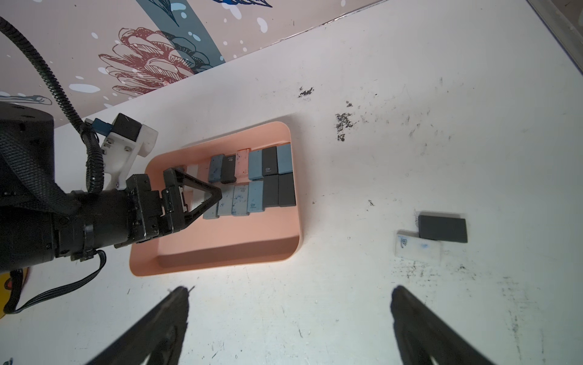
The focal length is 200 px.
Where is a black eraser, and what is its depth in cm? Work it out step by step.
Position in the image: (441, 227)
Edge pixels: (442, 240), (444, 217)
Apparent span = √((444 − 442)² + (240 − 217)²) = 23 px
Physical span ≈ 2.5 cm
Distance = focal length × physical span ÷ apparent span = 200 × 2.5 ÷ 23 = 21.7 cm
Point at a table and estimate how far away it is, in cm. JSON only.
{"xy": [346, 315], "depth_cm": 24.1}
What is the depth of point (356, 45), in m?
0.361
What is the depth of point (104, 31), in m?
0.413
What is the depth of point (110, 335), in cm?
32.6
